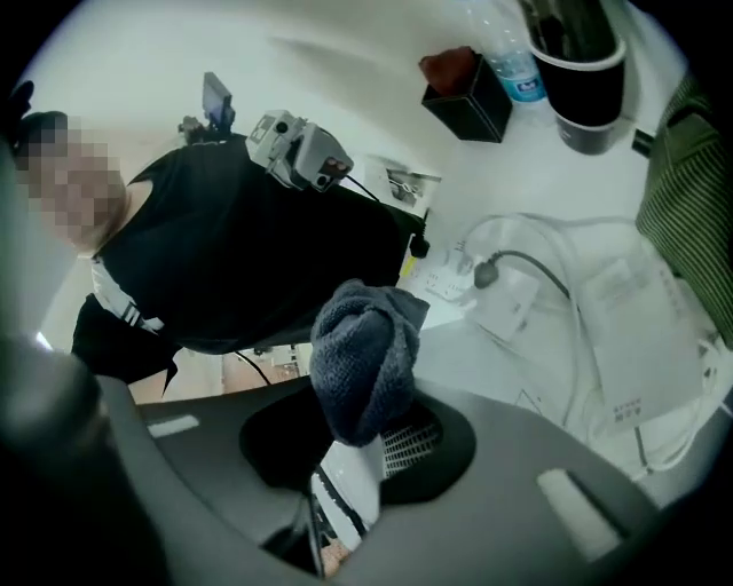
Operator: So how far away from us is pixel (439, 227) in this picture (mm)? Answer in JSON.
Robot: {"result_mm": 340}
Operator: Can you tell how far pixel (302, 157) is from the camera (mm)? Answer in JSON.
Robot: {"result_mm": 190}
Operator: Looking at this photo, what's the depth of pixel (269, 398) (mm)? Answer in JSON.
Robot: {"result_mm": 65}
